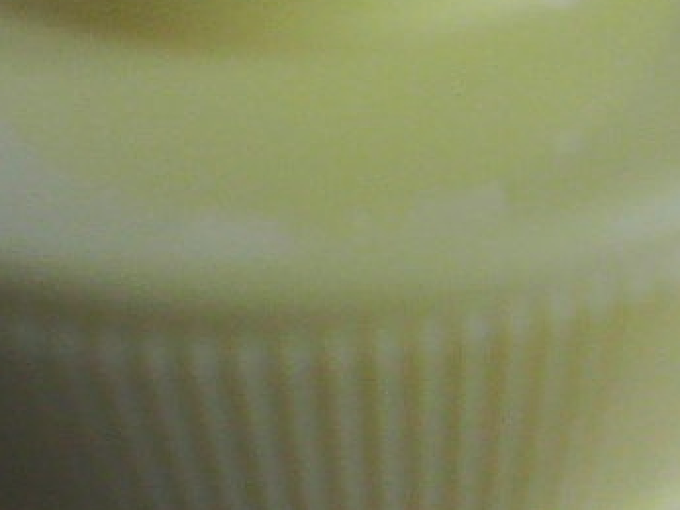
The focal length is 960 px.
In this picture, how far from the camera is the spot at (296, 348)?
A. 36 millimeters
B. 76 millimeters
B.
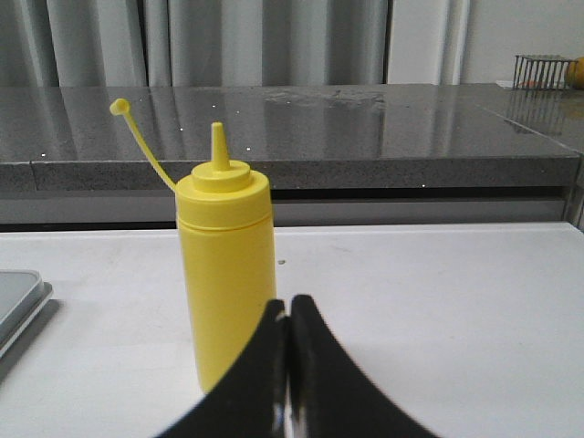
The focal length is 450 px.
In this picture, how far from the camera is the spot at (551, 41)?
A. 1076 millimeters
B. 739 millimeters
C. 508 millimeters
A.
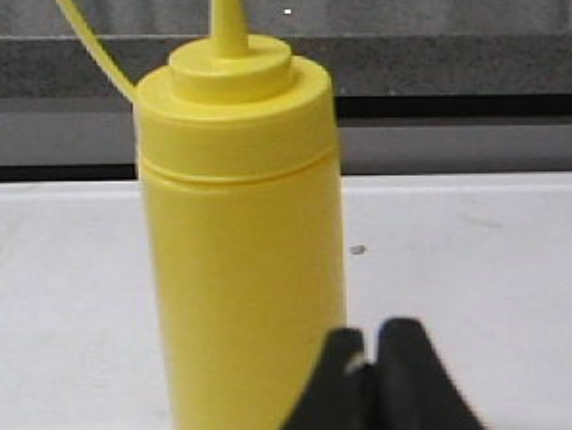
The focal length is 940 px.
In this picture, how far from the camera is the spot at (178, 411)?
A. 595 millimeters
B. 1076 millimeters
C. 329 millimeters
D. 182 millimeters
C.
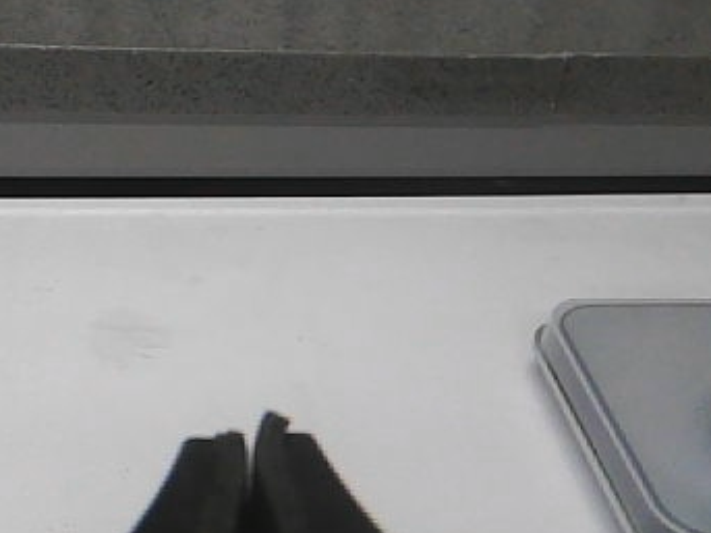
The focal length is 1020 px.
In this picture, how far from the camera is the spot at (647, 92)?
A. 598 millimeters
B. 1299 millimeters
A.
